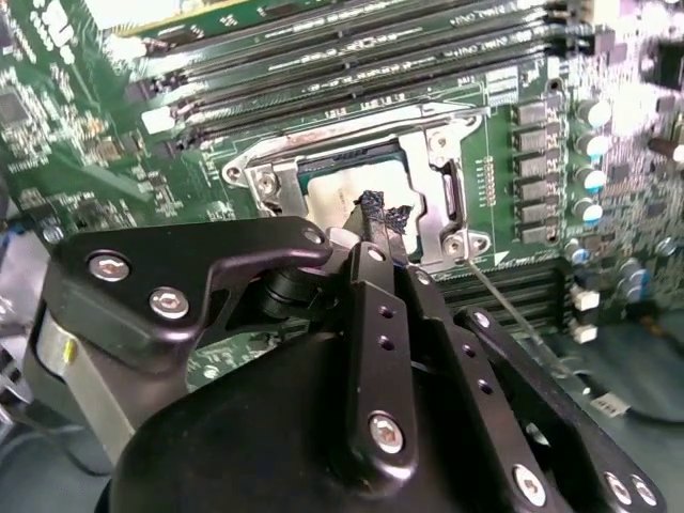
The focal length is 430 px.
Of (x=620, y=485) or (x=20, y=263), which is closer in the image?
(x=620, y=485)

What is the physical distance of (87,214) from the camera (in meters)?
0.181

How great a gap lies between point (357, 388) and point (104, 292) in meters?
0.043

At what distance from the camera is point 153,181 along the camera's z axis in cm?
17.2

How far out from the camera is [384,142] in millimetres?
161

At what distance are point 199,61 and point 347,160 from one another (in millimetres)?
63

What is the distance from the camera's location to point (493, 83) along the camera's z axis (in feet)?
0.503

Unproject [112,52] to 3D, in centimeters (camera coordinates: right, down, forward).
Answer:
(-8.1, -7.1, 14.9)

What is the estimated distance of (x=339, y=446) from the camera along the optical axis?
61mm

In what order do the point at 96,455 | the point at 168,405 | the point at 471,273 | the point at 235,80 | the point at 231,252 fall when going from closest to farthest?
the point at 168,405 < the point at 231,252 < the point at 235,80 < the point at 471,273 < the point at 96,455

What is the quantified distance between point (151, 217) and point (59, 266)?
12.2 cm

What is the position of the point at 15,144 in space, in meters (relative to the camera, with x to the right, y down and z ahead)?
(-0.128, -0.043, 0.166)

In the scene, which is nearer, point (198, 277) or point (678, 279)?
point (198, 277)

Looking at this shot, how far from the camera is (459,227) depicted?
0.180m

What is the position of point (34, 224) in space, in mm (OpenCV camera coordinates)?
(-126, -12, 173)

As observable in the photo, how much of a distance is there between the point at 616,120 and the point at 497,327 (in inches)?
4.06

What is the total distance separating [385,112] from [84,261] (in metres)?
0.119

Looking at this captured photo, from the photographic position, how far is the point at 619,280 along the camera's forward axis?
0.650ft

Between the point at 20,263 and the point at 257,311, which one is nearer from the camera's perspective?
the point at 257,311

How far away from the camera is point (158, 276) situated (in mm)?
75

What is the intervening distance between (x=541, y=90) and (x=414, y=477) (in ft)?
0.474

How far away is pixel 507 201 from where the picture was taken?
0.582 feet

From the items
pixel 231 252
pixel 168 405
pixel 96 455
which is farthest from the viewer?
pixel 96 455
